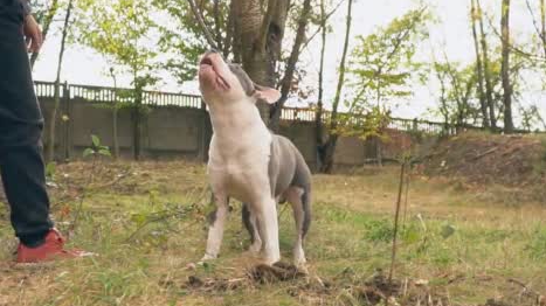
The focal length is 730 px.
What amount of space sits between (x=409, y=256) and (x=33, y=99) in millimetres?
2036

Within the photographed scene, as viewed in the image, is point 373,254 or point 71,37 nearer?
point 373,254

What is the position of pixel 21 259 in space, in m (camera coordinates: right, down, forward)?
(-1.03, 0.44, 2.97)

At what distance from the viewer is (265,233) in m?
3.61

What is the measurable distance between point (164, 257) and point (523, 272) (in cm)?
167

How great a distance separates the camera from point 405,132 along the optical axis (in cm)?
1926

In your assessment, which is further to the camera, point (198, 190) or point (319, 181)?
point (319, 181)

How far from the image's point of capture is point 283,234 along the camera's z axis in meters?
4.82

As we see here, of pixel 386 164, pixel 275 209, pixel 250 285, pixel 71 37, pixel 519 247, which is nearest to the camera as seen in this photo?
pixel 250 285

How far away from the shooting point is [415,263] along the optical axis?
3.53 metres

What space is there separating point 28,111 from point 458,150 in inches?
493

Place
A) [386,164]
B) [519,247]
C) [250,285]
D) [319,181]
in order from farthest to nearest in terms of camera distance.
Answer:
[386,164]
[319,181]
[519,247]
[250,285]

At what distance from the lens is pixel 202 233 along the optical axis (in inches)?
182

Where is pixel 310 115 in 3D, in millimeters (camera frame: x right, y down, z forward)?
(1033, -1049, 20099)

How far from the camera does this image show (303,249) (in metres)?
4.35

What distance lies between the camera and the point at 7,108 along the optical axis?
295 centimetres

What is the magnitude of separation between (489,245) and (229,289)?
2.60 m

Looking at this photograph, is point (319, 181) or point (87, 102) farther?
point (87, 102)

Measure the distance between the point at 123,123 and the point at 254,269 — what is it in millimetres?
15623

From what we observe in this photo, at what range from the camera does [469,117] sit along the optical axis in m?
19.8

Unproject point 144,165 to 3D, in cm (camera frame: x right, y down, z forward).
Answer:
(-211, 20, 1189)

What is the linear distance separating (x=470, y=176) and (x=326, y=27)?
297 inches

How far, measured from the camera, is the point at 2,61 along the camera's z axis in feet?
9.60
